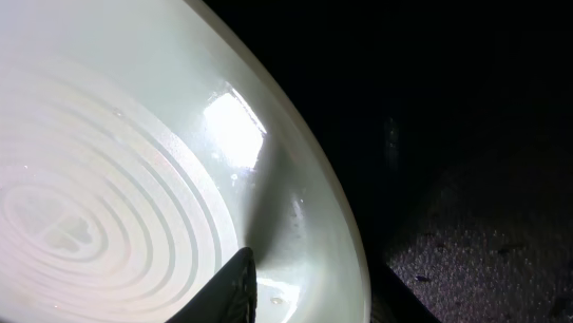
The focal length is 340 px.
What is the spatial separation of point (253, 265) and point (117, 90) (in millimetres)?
57

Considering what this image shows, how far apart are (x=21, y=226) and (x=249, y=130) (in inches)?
3.92

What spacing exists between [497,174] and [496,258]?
28 mm

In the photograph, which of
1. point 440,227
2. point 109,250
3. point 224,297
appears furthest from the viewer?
point 109,250

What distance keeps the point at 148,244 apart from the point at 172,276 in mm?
15

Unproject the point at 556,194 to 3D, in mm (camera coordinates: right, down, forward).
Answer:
(64, 8, 78)

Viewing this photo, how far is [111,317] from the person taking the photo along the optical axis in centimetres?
14.6

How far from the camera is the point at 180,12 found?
7.1 centimetres

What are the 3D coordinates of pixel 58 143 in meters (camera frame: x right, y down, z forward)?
(-0.065, -0.005, 0.100)

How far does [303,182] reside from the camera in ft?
0.286

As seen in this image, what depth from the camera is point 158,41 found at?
0.076 metres

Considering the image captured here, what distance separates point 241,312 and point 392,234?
0.148ft

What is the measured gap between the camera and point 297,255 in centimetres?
10.2

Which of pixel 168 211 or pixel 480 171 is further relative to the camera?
pixel 168 211

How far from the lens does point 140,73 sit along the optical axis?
0.082 meters

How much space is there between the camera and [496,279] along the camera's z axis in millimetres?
95

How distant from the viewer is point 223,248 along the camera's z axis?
4.29 inches

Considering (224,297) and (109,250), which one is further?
(109,250)

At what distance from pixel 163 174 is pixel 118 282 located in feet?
0.195

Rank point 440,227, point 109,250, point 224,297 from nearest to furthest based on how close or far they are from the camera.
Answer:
point 224,297
point 440,227
point 109,250

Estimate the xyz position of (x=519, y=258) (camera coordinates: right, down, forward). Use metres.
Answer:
(0.063, 0.026, 0.090)

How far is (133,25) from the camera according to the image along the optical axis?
0.248ft
